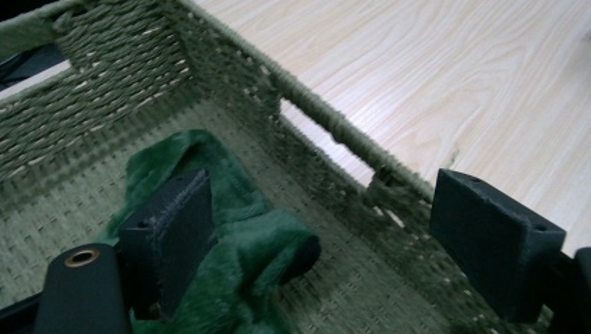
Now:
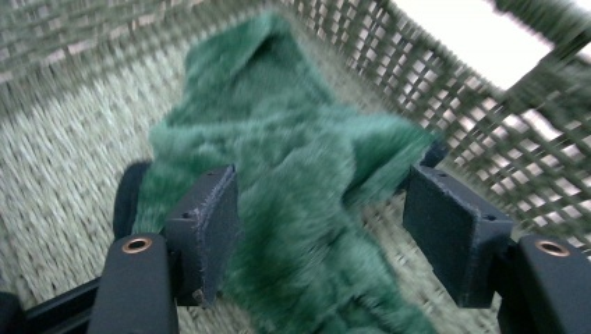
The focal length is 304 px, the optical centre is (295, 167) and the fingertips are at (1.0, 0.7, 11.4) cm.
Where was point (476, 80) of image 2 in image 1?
[346, 179]
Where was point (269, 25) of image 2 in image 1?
[189, 140]
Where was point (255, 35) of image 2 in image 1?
[178, 150]
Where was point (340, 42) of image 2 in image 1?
[259, 134]
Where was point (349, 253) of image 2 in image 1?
out of view
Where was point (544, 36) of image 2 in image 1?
[367, 163]
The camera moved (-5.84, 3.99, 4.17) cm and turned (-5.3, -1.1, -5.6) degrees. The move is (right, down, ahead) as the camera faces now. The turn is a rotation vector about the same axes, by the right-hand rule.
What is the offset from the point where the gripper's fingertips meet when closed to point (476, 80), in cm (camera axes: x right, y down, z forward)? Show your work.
Same point in image 1: (346, 179)
Lens distortion: small
Without the rotation = (346, 179) rotated by (5.3, 1.1, 5.6) degrees = (352, 156)
Shift in x = 352 - 476 = -124 px
Pixels from centre = 352 - 295 = 57 px
Depth = (focal length * move right - pixels from centre * move ahead) / shift = (304 * (-5.84) - 57 * 4.17) / (-124) = (-1775.36 - 237.69) / (-124) = -2013.05 / (-124) = 16.2 cm
Right of the camera = (x - centre x) * depth / focal length = (476 - 295) * 16.2 / 304 = 9.6 cm
Down from the camera = (y - centre y) * depth / focal length = (80 - 167) * 16.2 / 304 = -4.6 cm
Offset = (right, down, depth) - fingertips = (9.6, -4.6, 16.2) - (1.0, 0.7, 11.4) = (8.6, -5.3, 4.8) cm
Between the fingers? no
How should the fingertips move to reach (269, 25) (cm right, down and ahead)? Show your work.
Same point in image 1: (189, 140)
Lens distortion: small
Without the rotation = (189, 140) rotated by (5.3, 1.1, 5.6) degrees = (199, 102)
Shift in y = 102 - 25 = 77 px
Pixels from centre = 102 - 167 = -65 px
Depth = (focal length * move down - pixels from centre * move ahead) / shift = (304 * 3.99 - (-65) * 4.17) / 77 = (1212.96 - (-271.05)) / 77 = 1484.01 / 77 = 19.3 cm
Right of the camera = (x - centre x) * depth / focal length = (269 - 295) * 19.3 / 304 = -1.7 cm
Down from the camera = (y - centre y) * depth / focal length = (25 - 167) * 19.3 / 304 = -9.0 cm
Offset = (right, down, depth) - fingertips = (-1.7, -9.0, 19.3) - (1.0, 0.7, 11.4) = (-2.7, -9.7, 7.9) cm
Between the fingers? no
